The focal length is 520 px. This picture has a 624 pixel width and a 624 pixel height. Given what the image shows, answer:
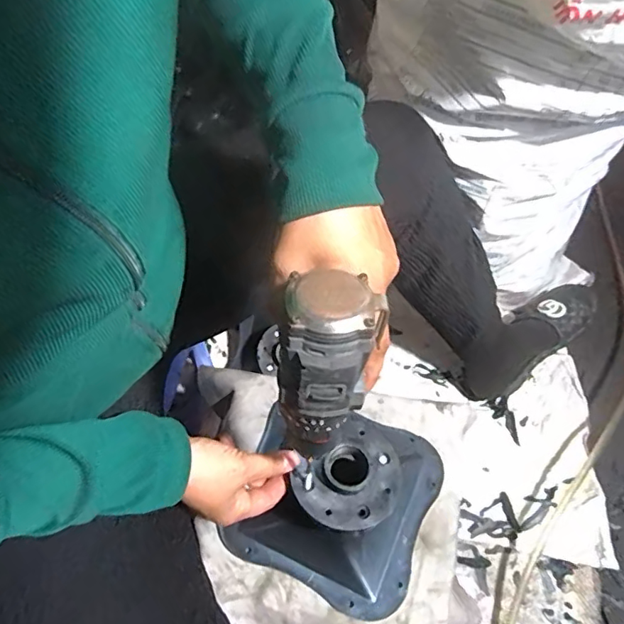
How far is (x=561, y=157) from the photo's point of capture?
662 mm

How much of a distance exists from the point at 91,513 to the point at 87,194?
0.23 metres

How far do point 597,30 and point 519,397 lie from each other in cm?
57.4

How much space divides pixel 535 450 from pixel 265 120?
2.371 ft

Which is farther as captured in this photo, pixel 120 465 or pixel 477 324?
pixel 477 324

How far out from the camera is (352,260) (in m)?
0.31

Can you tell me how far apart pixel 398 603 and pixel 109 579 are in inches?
10.38

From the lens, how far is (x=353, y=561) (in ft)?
1.54

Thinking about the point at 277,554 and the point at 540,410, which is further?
the point at 540,410

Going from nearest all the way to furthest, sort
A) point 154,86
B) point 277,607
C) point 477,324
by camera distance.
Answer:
point 154,86
point 277,607
point 477,324

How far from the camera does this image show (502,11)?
52.0 centimetres

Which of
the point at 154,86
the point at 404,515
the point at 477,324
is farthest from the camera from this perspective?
the point at 477,324

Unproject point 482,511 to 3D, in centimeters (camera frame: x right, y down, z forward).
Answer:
(25.4, 30.1, 77.8)

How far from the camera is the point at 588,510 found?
77.9 centimetres

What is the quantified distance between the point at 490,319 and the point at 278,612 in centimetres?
50.0

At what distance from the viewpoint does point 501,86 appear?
562 millimetres

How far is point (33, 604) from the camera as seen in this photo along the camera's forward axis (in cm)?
31.8

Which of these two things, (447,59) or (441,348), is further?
(441,348)

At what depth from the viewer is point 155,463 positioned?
36.8cm

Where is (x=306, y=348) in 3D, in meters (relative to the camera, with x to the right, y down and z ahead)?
(-0.003, 0.021, 0.281)

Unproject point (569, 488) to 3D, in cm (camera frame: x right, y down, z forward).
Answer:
(39.2, 27.1, 80.0)

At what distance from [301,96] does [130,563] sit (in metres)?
0.33

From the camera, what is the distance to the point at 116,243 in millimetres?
233
